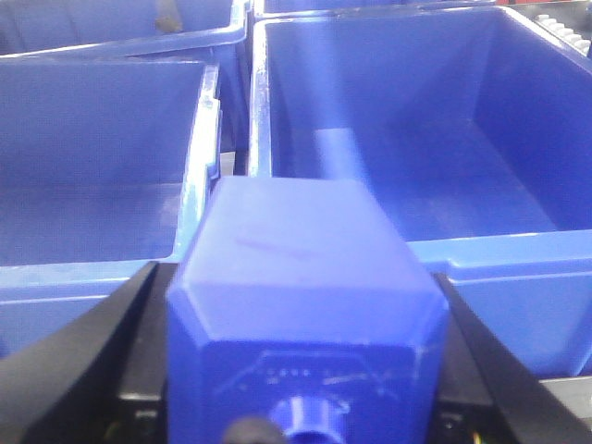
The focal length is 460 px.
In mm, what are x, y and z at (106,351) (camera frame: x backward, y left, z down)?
(-76, 29, 25)

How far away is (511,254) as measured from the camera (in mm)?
262

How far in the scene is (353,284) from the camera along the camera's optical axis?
7.5 centimetres

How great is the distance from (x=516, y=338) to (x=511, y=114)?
14.54 inches

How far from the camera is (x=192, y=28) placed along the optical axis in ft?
2.63

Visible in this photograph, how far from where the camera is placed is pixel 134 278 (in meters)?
0.10

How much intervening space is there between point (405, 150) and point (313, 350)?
621 mm

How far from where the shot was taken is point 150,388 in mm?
76

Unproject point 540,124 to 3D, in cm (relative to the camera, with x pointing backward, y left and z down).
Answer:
(-53.3, -29.4, -9.1)

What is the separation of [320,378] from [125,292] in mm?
48

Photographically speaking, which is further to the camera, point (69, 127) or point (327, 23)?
point (327, 23)

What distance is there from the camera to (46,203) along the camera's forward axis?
57.9 centimetres

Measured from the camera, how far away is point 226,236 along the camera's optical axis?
3.43 inches

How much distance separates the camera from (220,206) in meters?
0.10

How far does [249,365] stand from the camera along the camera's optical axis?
0.07 metres

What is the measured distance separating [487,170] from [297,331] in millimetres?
604

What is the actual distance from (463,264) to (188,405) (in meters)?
0.22

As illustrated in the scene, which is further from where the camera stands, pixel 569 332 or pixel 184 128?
pixel 184 128

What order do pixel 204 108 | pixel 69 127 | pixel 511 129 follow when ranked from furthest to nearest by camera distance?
pixel 511 129
pixel 69 127
pixel 204 108

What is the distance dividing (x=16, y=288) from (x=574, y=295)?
13.28 inches

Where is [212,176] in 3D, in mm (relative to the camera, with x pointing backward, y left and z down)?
(-361, 58, -21)

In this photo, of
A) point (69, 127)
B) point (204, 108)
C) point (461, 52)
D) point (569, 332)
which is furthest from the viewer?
point (461, 52)
